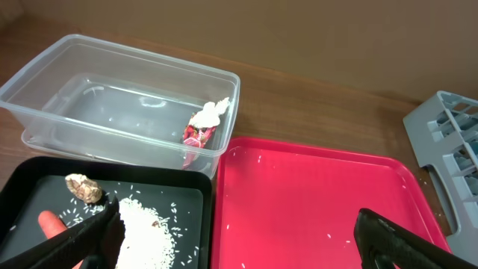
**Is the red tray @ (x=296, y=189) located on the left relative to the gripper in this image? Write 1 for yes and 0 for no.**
0

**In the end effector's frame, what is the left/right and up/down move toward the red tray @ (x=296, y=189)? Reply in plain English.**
Aligning the claw with the red tray @ (x=296, y=189) in the tool frame takes 102 millimeters to the right and 207 millimeters down.

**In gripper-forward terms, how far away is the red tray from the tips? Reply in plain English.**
Only counting the approach direction, the red tray is forward of the fingertip plane by 279 millimeters.

